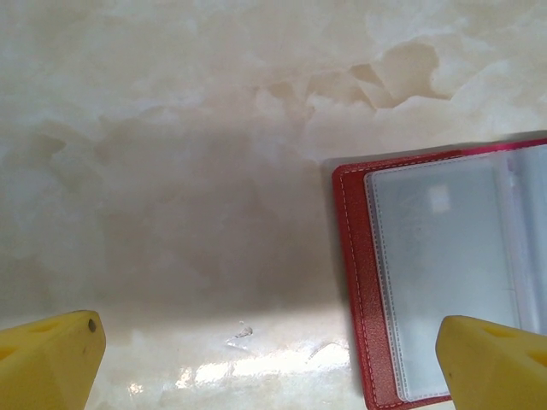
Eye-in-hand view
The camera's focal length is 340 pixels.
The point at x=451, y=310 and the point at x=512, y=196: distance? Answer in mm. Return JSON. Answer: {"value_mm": 58}
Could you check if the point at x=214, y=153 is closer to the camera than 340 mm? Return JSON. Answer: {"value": true}
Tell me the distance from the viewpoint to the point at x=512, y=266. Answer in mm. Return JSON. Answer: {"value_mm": 150}
